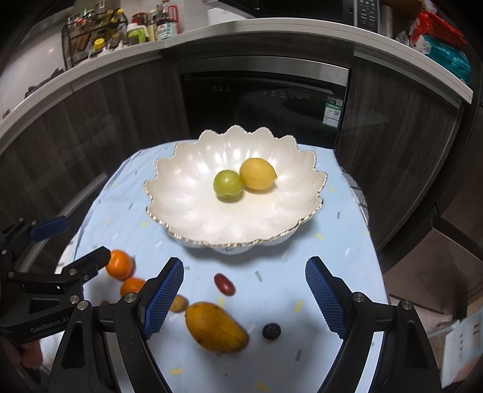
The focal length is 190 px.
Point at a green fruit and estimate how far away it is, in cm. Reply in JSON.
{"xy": [228, 184], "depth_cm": 28.8}
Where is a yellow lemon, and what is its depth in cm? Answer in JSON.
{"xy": [257, 174], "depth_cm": 28.8}
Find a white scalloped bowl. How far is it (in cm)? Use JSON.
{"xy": [192, 208], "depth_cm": 30.3}
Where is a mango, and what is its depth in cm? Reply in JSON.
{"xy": [215, 328], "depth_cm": 16.1}
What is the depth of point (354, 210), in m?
0.28
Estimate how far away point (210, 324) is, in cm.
16.3
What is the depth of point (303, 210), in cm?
25.5
